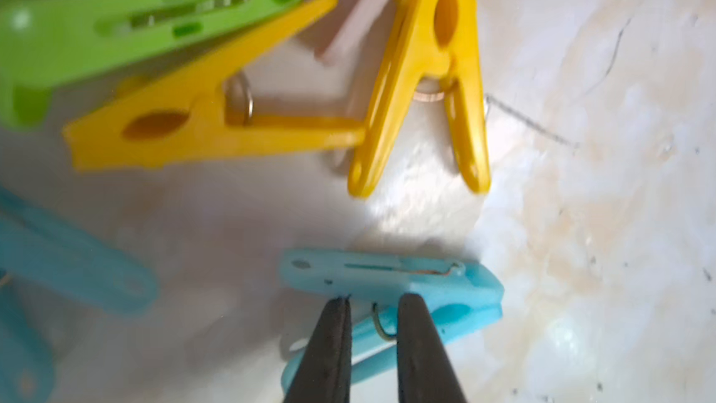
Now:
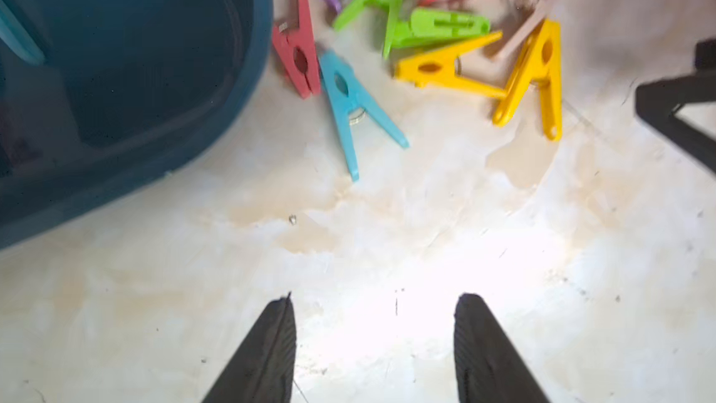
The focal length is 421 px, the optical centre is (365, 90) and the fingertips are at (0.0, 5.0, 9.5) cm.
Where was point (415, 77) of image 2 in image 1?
[121, 153]
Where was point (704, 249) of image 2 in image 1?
out of view
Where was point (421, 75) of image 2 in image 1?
[135, 145]
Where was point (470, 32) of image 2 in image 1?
[240, 16]
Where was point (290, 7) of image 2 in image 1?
out of view
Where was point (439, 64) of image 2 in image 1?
[179, 110]
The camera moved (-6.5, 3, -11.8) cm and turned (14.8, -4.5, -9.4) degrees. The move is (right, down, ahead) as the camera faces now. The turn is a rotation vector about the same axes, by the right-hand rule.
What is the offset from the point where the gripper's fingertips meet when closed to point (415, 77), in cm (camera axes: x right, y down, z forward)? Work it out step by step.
Match in image 1: (121, 153)
Lens distortion: small
Without the rotation = (121, 153) rotated by (-14.8, 4.5, 9.4) degrees = (134, 225)
Shift in x = 134 - 415 = -281 px
Pixels from centre = 134 - 365 = -231 px
Depth = (focal length * move right - pixels from centre * move ahead) / shift = (421 * (-6.5) - (-231) * (-11.8)) / (-281) = (-2736.5 - 2725.8) / (-281) = -5462.3 / (-281) = 19.4 cm
Right of the camera = (x - centre x) * depth / focal length = (415 - 365) * 19.4 / 421 = 2.3 cm
Down from the camera = (y - centre y) * depth / focal length = (77 - 90) * 19.4 / 421 = -0.6 cm
From the fingertips = (right, down, depth) - fingertips = (2.3, -0.6, 19.4) - (0.0, 5.0, 9.5) = (2.3, -5.6, 9.9) cm
If I closed now, would that point be between the fingertips? no
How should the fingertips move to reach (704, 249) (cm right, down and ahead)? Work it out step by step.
Match in image 1: out of view, so can't triangulate
Depth by eye ~ 23.1 cm
Right of the camera ~ 18.6 cm
Down from the camera ~ 8.2 cm
From the fingertips = (right, down, depth) - fingertips = (18.6, 8.2, 23.1) - (0.0, 5.0, 9.5) = (18.6, 3.2, 13.6) cm
If I closed now, would that point be between the fingertips? no
